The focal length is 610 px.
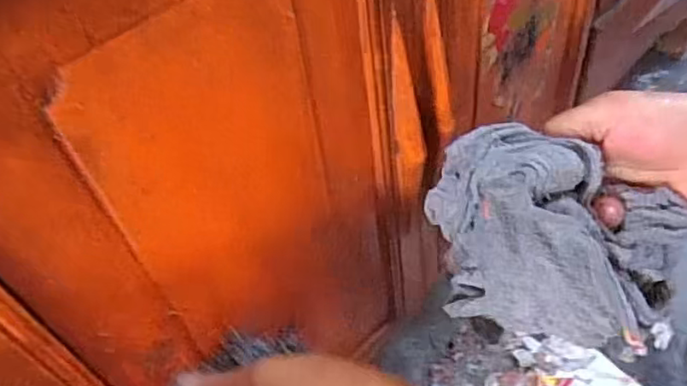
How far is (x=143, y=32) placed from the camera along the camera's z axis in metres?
0.25

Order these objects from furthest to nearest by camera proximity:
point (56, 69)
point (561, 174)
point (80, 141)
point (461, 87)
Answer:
point (461, 87) → point (561, 174) → point (80, 141) → point (56, 69)

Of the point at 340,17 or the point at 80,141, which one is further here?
the point at 340,17

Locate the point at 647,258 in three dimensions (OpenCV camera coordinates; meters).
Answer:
(0.165, 0.035, 0.325)

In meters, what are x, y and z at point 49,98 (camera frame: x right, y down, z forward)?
(-0.111, -0.036, 0.238)

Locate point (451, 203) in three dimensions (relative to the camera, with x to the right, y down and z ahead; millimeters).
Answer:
(68, 7, 382)

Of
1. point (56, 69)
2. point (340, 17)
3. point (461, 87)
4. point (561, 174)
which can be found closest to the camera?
point (56, 69)

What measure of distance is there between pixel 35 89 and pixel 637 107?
27.7cm

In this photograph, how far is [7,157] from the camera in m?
0.24

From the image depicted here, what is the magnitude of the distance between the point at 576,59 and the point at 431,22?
31.9cm

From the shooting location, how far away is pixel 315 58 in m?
0.33

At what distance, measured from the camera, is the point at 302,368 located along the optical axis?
0.36m

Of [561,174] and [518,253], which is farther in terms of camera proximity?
[518,253]

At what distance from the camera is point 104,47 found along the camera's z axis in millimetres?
242

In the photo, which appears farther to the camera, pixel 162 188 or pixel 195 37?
pixel 162 188

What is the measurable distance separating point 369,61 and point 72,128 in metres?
0.17

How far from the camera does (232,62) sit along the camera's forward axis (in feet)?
0.97

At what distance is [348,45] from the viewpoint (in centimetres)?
34.2

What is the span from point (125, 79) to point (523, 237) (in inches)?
8.25

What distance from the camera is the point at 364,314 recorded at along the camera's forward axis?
0.58 metres

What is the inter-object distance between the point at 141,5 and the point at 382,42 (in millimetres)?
154

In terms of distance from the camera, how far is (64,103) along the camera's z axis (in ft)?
0.80

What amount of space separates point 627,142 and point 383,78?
14.6 cm
